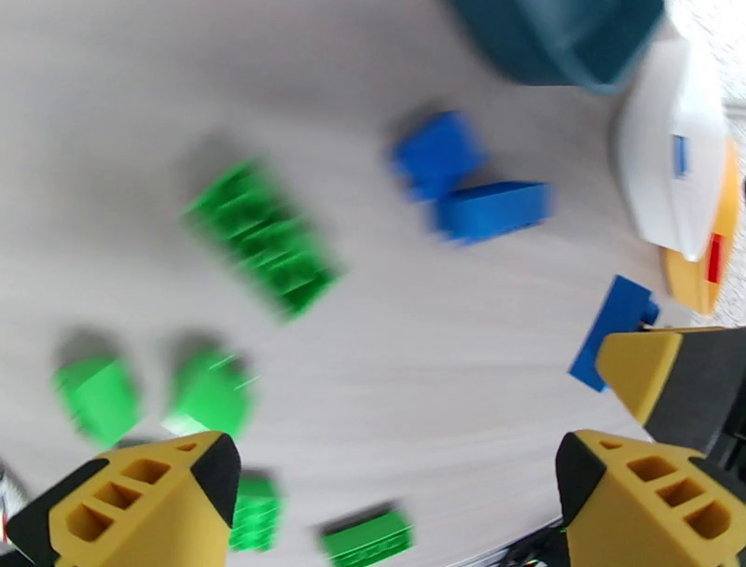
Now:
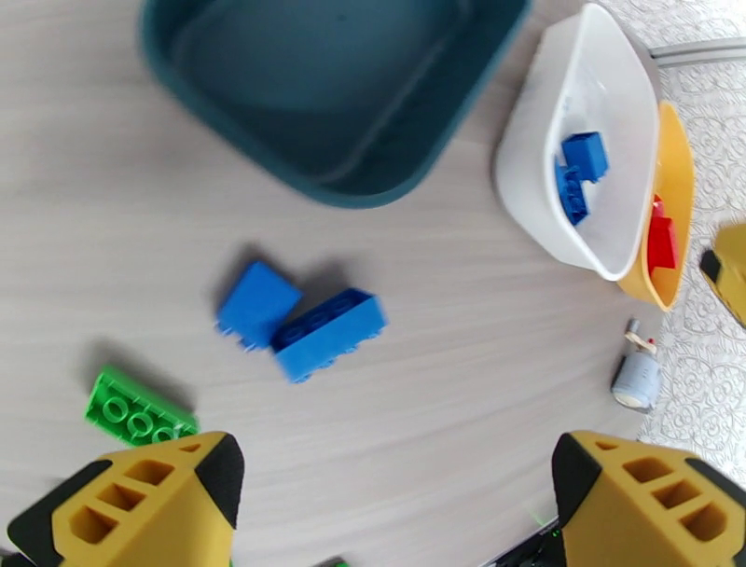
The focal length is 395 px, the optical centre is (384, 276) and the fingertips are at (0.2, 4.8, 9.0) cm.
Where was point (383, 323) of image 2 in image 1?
[544, 214]
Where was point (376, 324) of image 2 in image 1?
[538, 213]
